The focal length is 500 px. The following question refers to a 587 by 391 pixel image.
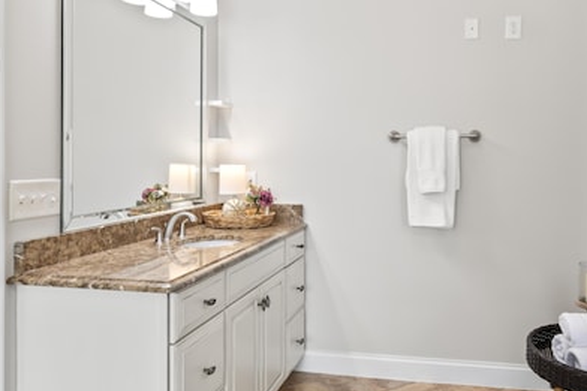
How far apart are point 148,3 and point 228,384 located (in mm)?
1582

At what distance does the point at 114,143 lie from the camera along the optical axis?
6.55ft

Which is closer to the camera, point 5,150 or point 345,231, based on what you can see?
point 5,150

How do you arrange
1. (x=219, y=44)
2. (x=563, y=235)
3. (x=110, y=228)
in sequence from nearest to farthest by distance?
(x=110, y=228) < (x=563, y=235) < (x=219, y=44)

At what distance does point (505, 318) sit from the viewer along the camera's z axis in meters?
2.45

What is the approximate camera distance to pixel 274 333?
226 cm

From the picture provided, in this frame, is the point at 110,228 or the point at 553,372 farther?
the point at 110,228

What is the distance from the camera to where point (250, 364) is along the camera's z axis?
1.99 metres

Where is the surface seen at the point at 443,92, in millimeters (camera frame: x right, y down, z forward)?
(781, -536, 2474)

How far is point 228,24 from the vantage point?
2.80 m

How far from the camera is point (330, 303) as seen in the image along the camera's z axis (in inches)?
107

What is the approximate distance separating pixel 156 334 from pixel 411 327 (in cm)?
155

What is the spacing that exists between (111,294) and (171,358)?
0.82 ft

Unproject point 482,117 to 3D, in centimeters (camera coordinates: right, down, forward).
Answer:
(97, -40, 242)

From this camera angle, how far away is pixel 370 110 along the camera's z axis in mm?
2597

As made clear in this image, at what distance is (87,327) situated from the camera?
59.5 inches

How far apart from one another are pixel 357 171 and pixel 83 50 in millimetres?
1401

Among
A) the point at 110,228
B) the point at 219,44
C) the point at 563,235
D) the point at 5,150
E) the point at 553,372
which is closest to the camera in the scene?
the point at 553,372

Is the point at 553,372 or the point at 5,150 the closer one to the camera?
the point at 553,372

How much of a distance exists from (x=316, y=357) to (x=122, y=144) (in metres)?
1.52

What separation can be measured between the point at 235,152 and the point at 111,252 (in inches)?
42.4

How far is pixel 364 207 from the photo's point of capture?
8.65 feet

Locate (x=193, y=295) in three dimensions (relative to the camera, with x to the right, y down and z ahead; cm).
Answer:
(-29, 30, 155)
